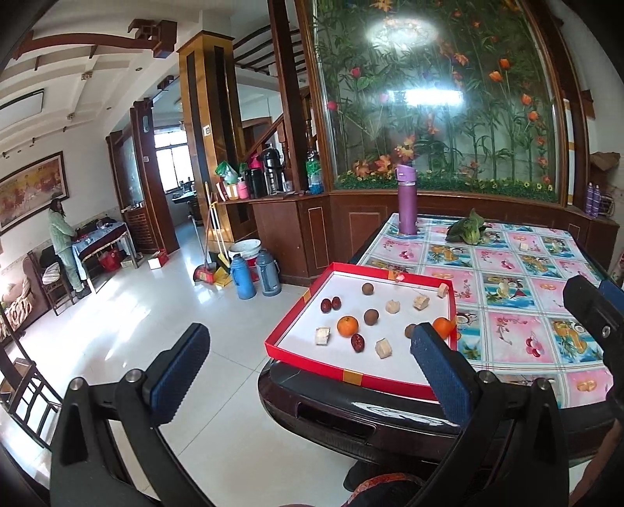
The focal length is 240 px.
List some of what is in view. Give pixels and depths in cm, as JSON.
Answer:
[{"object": "bench", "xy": [507, 281], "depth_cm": 40.9}]

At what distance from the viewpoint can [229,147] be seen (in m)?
2.02

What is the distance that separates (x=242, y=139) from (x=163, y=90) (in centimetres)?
161.7

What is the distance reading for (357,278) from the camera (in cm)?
50.9

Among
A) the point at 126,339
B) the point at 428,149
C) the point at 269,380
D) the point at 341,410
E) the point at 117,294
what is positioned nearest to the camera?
the point at 341,410

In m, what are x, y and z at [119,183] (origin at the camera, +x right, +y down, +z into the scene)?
(-3.635, -1.417, 3.358)

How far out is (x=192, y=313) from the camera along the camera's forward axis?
1.77 meters

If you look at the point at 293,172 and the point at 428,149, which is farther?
the point at 293,172

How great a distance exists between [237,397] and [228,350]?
386 millimetres

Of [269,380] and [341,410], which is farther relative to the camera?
[269,380]

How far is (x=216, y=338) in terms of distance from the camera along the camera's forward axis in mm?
1475

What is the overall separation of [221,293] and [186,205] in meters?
3.06

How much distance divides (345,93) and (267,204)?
1.02 m

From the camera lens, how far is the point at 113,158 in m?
3.16

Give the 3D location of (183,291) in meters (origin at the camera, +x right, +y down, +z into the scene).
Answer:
(-1.252, 0.339, 2.127)

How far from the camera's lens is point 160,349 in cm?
137.4

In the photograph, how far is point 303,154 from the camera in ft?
5.69

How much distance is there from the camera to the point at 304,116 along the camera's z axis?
1686mm
